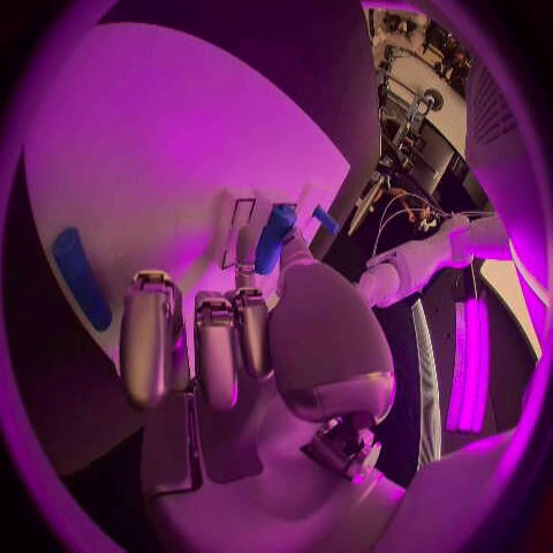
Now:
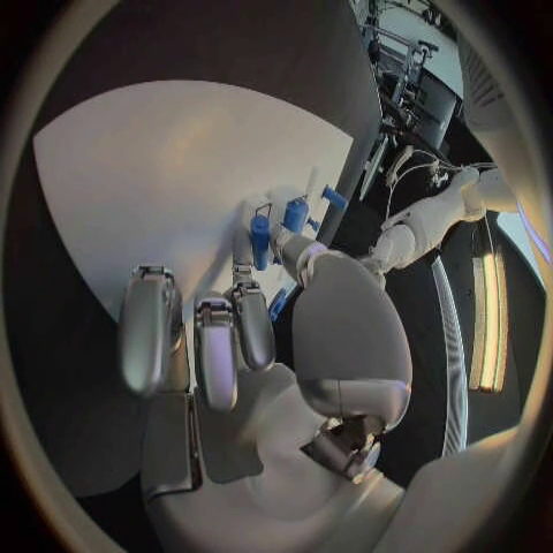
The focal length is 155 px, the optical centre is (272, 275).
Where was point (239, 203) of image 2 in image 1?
[221, 191]
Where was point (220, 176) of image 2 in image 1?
[203, 151]
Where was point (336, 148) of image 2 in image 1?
[333, 169]
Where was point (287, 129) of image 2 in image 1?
[285, 127]
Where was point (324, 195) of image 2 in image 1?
[315, 214]
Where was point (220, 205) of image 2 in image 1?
[198, 185]
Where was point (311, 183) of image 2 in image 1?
[303, 197]
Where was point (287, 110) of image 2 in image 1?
[288, 107]
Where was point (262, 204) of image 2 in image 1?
[244, 197]
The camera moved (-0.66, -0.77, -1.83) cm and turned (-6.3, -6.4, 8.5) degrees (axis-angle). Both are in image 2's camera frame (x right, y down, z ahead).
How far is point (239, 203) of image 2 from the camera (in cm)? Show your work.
Match in image 1: (221, 191)
Lens distortion: too large to triangulate
Depth by eye ≈ 11.4 cm
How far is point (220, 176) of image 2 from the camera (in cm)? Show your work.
Match in image 1: (203, 151)
Lens distortion: too large to triangulate
Depth by eye ≈ 8.9 cm
